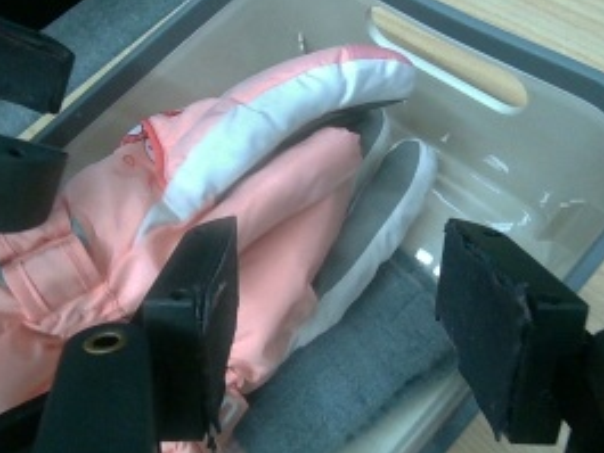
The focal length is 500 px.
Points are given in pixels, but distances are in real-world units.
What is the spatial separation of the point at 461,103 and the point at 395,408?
14.0cm

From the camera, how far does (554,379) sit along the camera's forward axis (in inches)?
2.87

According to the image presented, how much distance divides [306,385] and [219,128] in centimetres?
12.2

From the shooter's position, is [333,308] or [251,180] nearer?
[251,180]

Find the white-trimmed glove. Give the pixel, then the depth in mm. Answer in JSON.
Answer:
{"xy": [265, 169], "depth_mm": 165}

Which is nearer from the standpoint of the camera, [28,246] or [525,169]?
[28,246]

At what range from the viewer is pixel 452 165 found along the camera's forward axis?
0.855 ft

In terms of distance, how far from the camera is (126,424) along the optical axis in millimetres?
51

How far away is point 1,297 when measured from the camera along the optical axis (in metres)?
0.139

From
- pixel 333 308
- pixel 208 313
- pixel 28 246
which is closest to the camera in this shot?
pixel 208 313

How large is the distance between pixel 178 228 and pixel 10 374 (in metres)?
0.059

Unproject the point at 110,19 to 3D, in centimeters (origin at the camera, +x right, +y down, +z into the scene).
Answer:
(-42.9, -46.4, 110.4)

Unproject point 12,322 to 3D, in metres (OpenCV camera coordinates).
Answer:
(-0.082, 0.027, 0.138)

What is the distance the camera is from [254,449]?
213 mm

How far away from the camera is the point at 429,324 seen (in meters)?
0.221

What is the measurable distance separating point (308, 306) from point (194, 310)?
11.3 cm

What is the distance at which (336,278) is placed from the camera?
19.6 centimetres

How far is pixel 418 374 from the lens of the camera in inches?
8.60
